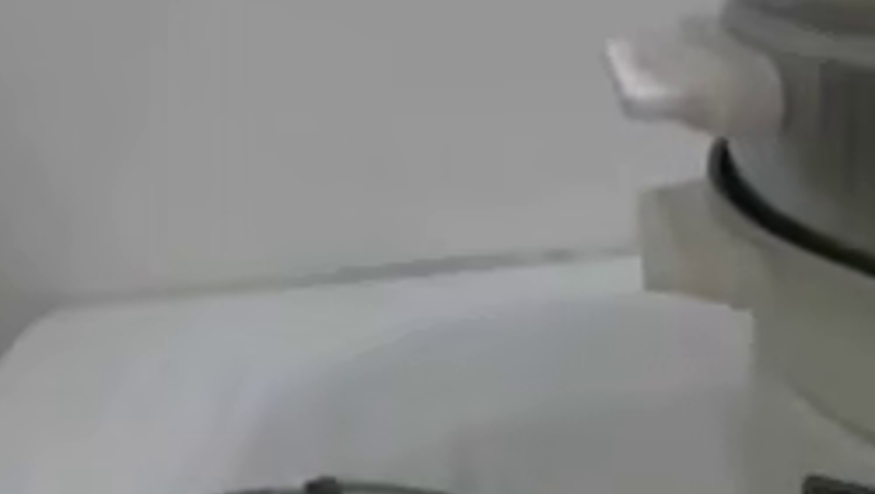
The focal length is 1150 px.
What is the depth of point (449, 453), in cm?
52.2
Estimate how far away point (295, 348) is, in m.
0.640
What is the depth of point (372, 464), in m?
0.521
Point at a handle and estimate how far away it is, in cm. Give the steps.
Position in the image: (694, 82)
Endpoints: (614, 77), (778, 77)
Apparent size = 778 - 614 = 164 px
Real size ~ 5.0 cm
Distance = focal length * real size / apparent size = 1150 * 5.0 / 164 = 35.1 cm
